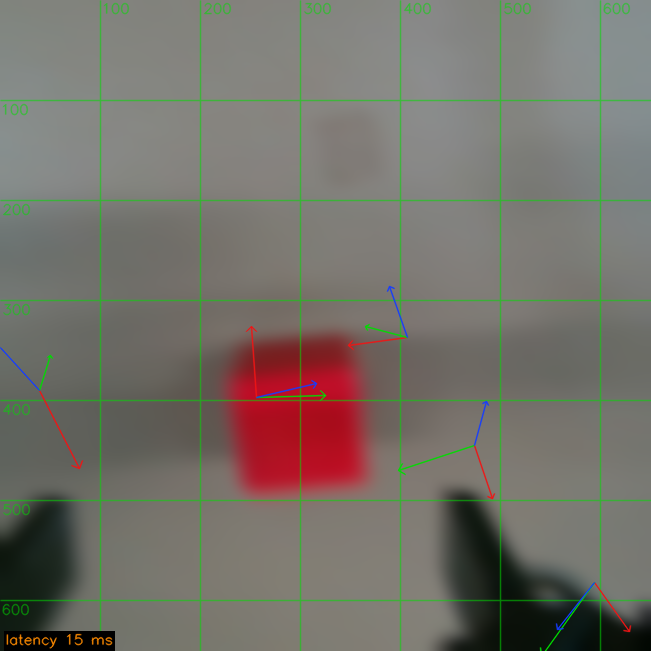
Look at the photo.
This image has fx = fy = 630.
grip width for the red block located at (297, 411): 2.0 inches
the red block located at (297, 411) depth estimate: 9.4 inches
